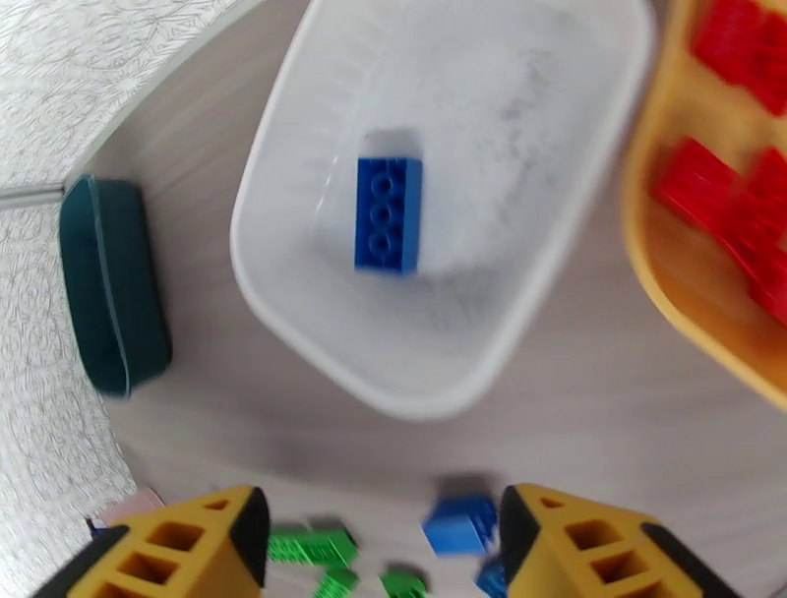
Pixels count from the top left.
(1) In which direction, left or right, would the dark teal tub seen at column 104, row 248 travel across the frame if it were taken away from the middle?
Solution: left
(2) If you scanned the image starting at its right edge, which would you reach last, the blue lego seen at column 389, row 181 or the red lego seen at column 695, row 188?
Solution: the blue lego
(3) In a camera coordinate system whose z axis points into the scene, would the red lego seen at column 695, row 188 sit at a higher z than the blue brick seen at column 490, row 580?
Solution: no
(4) Viewing this photo upside down, on which side of the red lego seen at column 695, row 188 does the blue brick seen at column 490, row 580 appear: right or left?
Solution: right
(5) Ignoring the half of the frame that the dark teal tub seen at column 104, row 248 is missing from, which half remains to look at, right or left?
Solution: left
(6) Which side of the photo, bottom or top, should a crop start from so that the blue lego seen at column 389, row 181 disappears before the blue brick seen at column 490, row 580?
Solution: top
